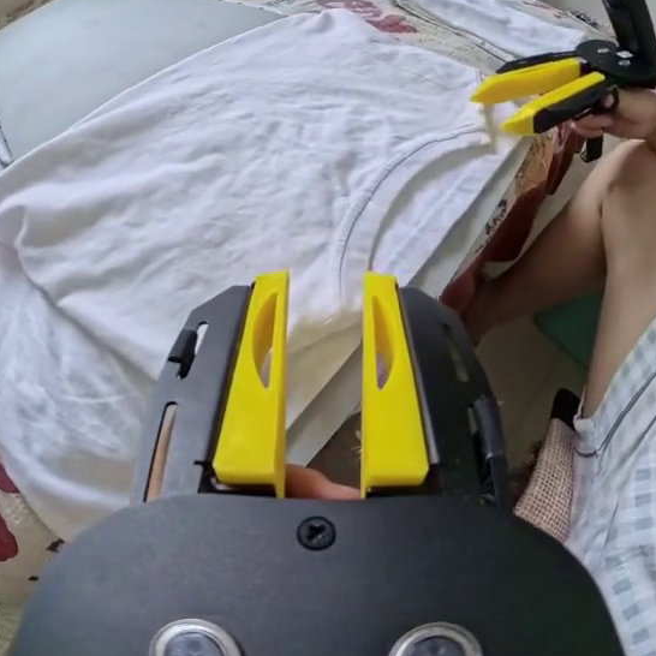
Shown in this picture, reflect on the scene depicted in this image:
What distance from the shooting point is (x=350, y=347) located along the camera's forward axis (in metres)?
0.354

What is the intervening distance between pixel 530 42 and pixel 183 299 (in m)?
1.235

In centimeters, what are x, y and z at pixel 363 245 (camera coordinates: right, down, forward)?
(4.4, -9.9, 40.0)

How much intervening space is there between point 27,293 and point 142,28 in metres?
0.877

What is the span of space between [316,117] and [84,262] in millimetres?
423

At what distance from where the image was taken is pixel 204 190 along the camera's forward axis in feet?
1.385

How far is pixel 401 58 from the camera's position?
1.941ft

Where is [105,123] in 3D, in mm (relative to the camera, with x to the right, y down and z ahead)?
(-423, -364, 470)

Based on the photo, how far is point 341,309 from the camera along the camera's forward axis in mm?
363

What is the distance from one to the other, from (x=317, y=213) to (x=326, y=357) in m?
0.189

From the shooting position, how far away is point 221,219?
407 millimetres

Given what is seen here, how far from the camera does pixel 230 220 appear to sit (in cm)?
40.7

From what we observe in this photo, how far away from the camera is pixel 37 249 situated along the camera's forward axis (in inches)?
14.87

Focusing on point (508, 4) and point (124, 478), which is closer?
point (124, 478)

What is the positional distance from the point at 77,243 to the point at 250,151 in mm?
288

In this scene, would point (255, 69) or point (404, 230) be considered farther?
point (255, 69)

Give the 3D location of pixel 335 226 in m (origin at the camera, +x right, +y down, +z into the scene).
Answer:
(0.010, -0.126, 0.410)

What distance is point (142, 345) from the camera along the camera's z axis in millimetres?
349

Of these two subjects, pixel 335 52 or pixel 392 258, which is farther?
pixel 335 52

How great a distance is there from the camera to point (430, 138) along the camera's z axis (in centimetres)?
47.9

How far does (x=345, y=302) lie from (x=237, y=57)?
2.029 ft

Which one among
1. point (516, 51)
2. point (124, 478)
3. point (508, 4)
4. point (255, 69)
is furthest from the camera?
point (508, 4)

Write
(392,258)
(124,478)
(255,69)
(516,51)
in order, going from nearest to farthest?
(124,478)
(392,258)
(255,69)
(516,51)
